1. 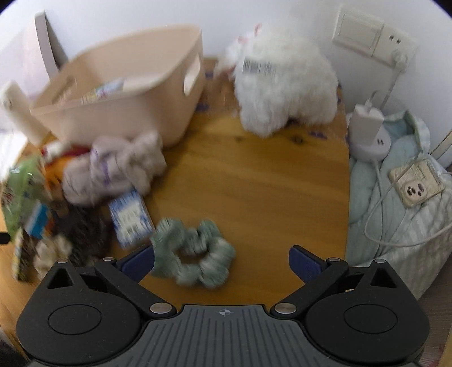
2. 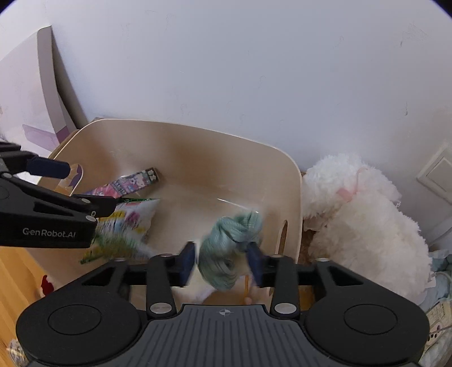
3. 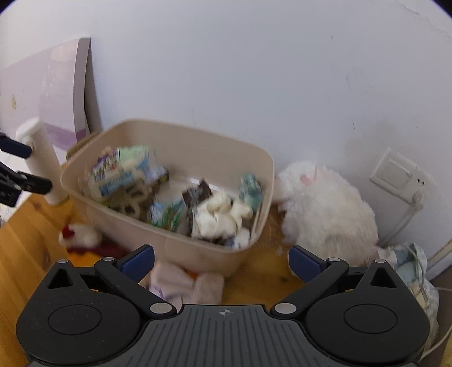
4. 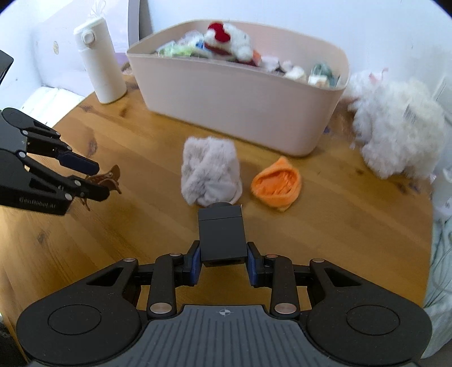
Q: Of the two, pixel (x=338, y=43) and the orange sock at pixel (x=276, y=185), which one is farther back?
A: Pixel (x=338, y=43)
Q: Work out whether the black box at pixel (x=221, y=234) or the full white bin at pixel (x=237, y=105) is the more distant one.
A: The full white bin
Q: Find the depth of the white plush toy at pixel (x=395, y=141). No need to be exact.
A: 184 millimetres
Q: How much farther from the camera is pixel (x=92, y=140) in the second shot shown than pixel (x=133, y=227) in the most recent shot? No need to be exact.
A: 59 millimetres
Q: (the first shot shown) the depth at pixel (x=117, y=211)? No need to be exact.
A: 225 millimetres
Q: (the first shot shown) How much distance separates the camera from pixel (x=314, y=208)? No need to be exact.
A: 230 millimetres
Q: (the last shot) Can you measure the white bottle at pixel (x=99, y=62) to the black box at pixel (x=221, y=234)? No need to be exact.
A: 330 millimetres
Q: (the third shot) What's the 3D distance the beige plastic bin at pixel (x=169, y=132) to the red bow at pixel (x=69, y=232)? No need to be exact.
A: 220 millimetres
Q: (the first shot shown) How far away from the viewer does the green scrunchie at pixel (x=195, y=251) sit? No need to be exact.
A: 212 millimetres
